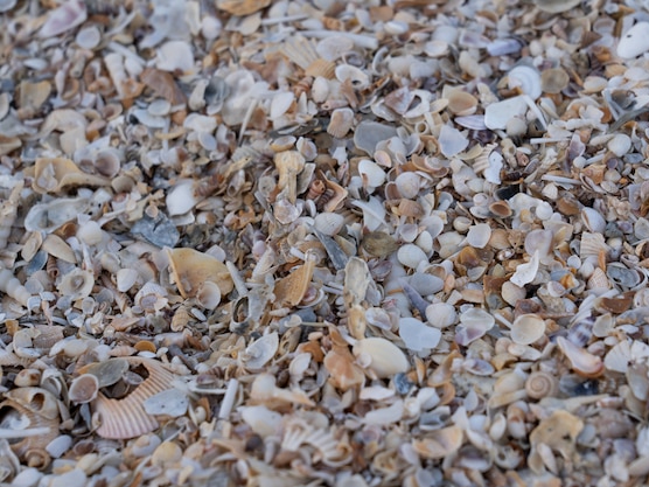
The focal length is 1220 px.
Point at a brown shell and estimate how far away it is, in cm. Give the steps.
Location: (132, 404)
Edge pixels: (104, 437), (162, 367)
Size in the image = √((162 − 104)² + (437 − 367)²) = 91 px
True size ≈ 2.7 cm
Depth = focal length × true size ÷ size in the image = 1220 × 2.7 ÷ 91 = 36.2 cm
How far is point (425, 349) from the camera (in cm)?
36.5
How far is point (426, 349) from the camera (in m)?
0.365
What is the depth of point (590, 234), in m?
0.385
